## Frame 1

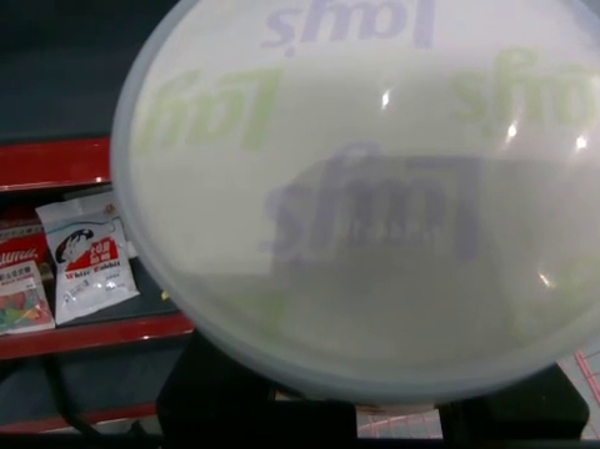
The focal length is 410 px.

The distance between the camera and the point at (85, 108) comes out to 383 mm.
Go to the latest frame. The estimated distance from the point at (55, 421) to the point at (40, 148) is 904 mm.
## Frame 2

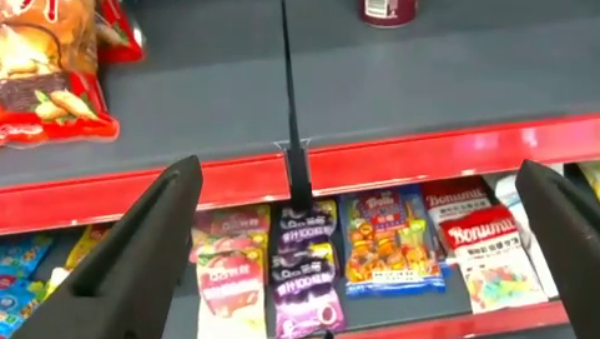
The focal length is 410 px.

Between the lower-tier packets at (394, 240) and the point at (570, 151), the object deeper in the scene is the lower-tier packets at (394, 240).
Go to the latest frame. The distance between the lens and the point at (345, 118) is 347 mm.
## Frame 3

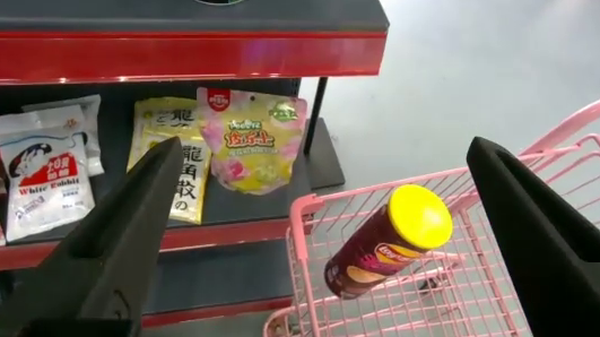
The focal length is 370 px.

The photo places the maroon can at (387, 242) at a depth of 383 mm.
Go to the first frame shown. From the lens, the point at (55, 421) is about 998 mm away.
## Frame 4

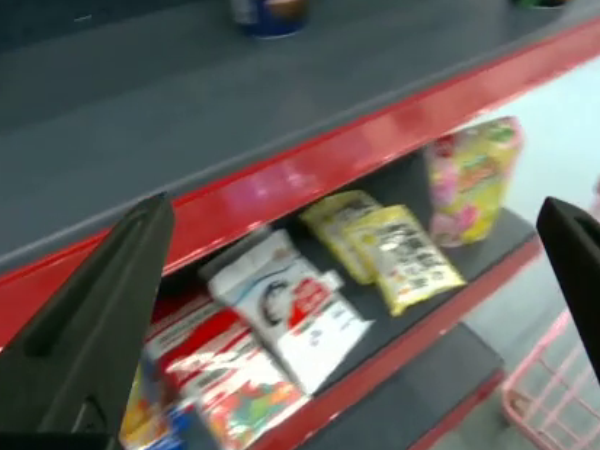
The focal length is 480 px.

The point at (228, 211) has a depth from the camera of 314 mm.
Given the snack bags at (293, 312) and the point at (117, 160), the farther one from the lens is the snack bags at (293, 312).
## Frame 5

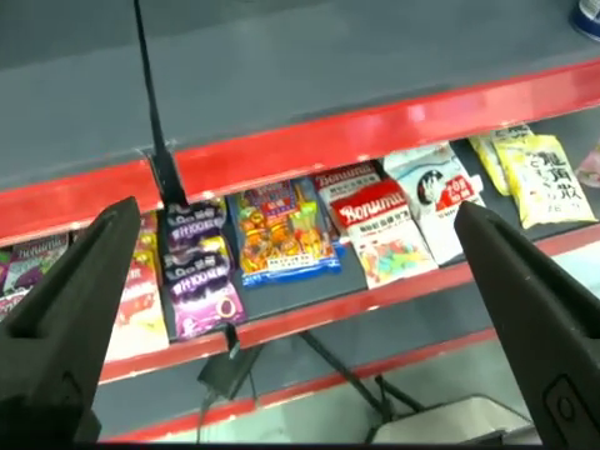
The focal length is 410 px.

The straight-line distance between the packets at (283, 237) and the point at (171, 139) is 405 mm.
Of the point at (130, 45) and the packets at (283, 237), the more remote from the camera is the packets at (283, 237).
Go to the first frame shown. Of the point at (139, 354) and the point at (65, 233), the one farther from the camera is the point at (139, 354).
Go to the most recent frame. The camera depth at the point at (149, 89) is 332 mm.
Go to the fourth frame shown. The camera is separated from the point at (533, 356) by 983 mm.
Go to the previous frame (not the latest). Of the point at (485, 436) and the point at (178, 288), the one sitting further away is the point at (485, 436).
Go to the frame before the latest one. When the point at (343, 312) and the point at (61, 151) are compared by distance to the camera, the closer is the point at (61, 151).
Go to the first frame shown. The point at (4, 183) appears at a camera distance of 373 mm.
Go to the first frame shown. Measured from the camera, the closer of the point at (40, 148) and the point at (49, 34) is the point at (40, 148).
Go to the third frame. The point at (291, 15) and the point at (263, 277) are 804 mm apart.
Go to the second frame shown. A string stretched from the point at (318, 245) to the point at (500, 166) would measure 434 mm.
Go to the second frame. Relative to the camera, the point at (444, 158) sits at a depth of 330 mm.
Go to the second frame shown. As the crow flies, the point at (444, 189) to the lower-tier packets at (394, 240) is 167 mm.
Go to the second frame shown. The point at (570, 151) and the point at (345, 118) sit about 194 mm from each other.
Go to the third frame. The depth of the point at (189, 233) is 644 mm.
